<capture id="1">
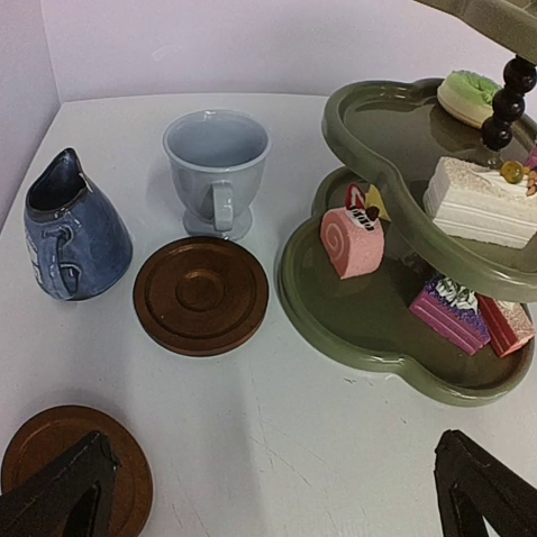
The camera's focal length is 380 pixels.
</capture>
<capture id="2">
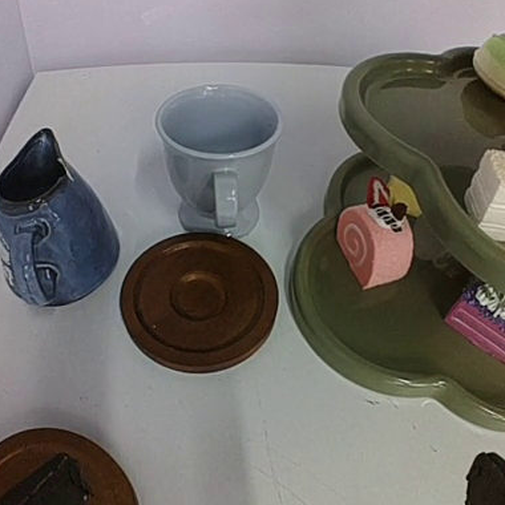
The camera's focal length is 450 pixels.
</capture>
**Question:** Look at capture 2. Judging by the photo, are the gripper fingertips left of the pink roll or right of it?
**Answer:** Left.

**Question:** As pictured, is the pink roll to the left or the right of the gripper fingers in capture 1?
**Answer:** Right.

